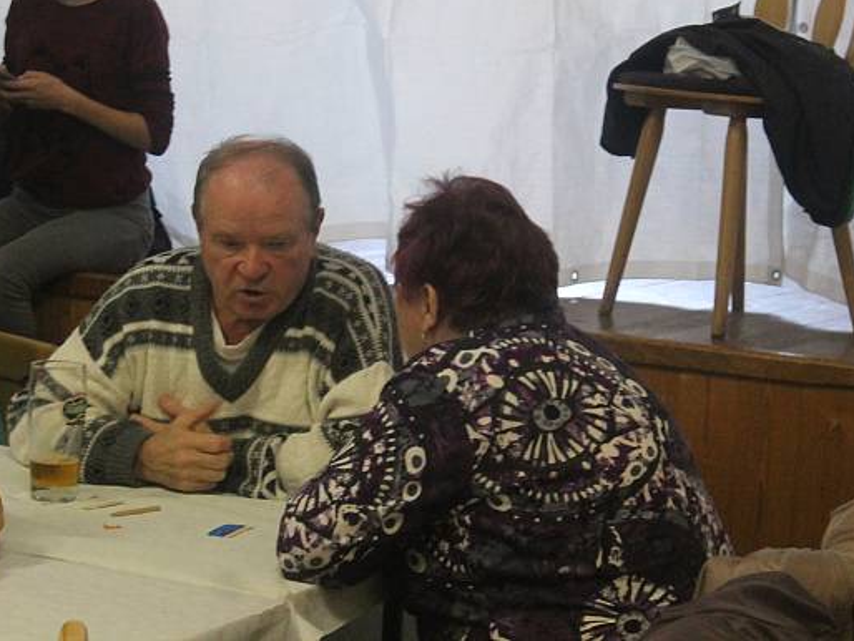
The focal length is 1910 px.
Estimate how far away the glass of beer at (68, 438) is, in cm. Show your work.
Edge pixels: (58, 365), (56, 503)
Real size ≈ 17.9 cm
Size in the image = √((58 - 56)² + (503 - 365)²) = 138 px
Distance = focal length × real size / size in the image = 1910 × 17.9 / 138 = 247.7 cm
